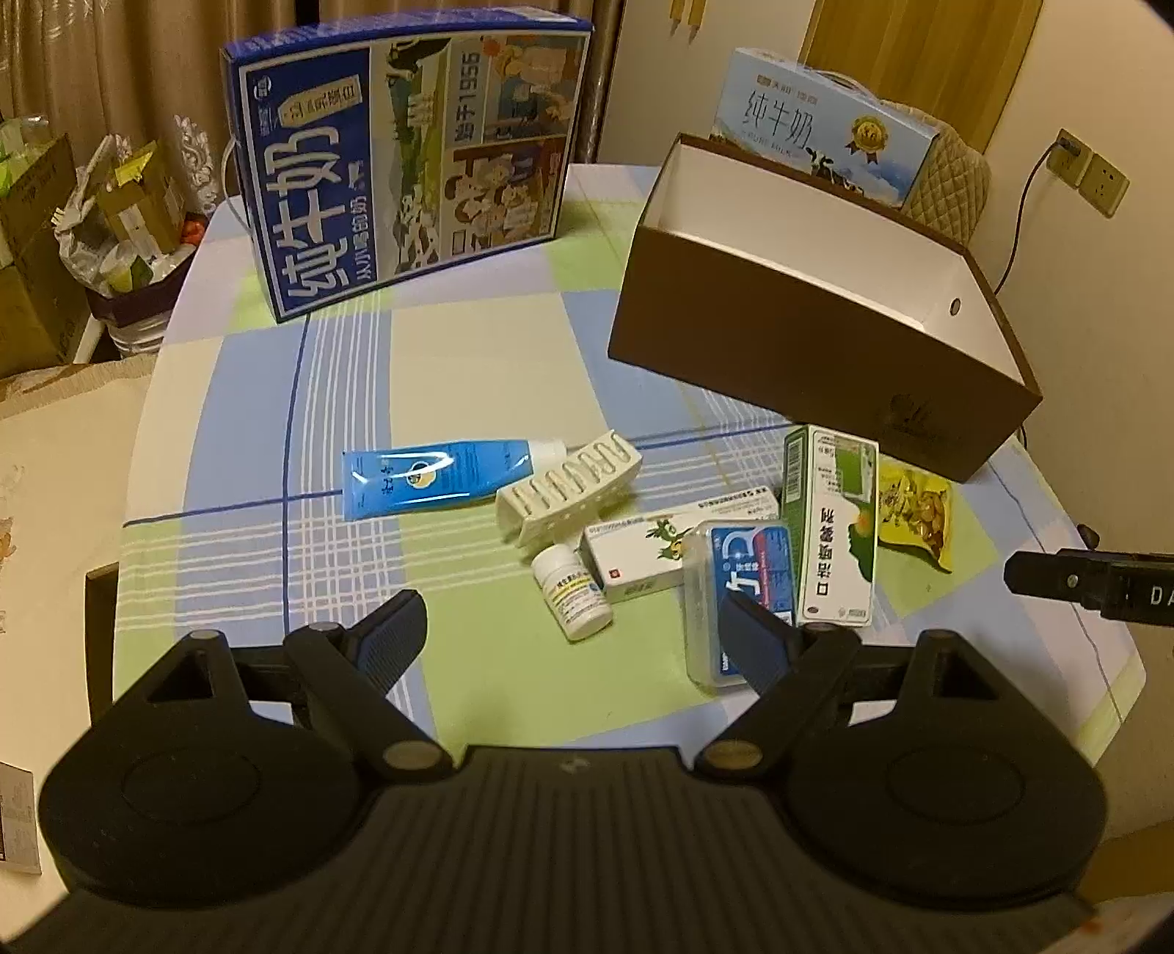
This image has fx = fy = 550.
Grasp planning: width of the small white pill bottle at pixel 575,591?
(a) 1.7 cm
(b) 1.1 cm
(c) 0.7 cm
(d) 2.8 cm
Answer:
(d) 2.8 cm
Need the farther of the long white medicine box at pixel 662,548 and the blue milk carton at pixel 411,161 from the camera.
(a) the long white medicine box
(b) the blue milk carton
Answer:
(b) the blue milk carton
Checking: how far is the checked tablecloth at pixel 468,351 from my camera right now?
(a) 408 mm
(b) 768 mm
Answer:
(a) 408 mm
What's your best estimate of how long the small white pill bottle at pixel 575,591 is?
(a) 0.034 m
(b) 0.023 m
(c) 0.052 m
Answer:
(c) 0.052 m
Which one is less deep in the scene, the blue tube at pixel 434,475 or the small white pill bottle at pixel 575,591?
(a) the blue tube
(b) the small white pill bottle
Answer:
(b) the small white pill bottle
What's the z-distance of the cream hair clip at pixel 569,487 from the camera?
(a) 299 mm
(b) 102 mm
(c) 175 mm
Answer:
(a) 299 mm
